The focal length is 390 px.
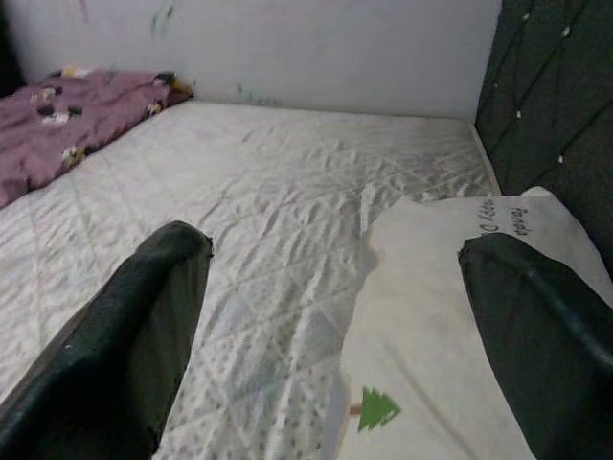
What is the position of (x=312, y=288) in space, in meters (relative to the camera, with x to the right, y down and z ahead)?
(0.011, 0.106, 0.671)

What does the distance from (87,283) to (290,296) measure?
1.165 feet

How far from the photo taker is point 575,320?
0.065 m

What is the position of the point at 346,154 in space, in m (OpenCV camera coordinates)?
(0.113, -0.205, 1.110)

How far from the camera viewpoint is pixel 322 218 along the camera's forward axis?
2.786 ft

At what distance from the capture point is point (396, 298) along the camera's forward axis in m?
0.454

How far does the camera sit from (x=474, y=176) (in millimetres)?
992

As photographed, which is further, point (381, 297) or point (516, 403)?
point (381, 297)

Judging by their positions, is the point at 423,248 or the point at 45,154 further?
the point at 45,154

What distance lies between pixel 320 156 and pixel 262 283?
52.5cm

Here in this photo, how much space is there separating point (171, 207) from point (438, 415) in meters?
0.719

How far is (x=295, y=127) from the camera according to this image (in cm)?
128.1

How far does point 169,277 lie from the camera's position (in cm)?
7.3

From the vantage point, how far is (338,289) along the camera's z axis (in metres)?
0.670

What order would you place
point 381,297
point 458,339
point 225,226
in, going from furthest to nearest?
point 225,226
point 381,297
point 458,339

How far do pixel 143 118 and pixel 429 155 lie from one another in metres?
0.963

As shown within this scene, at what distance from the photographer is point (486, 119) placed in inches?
45.05

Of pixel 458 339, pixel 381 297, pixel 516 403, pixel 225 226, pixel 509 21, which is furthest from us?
pixel 509 21

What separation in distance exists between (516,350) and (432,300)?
36.1cm

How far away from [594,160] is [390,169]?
1.706 feet

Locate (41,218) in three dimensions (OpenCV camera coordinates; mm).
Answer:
(-577, -20, 852)

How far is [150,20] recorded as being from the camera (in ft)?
4.667

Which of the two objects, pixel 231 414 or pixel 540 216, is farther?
pixel 540 216
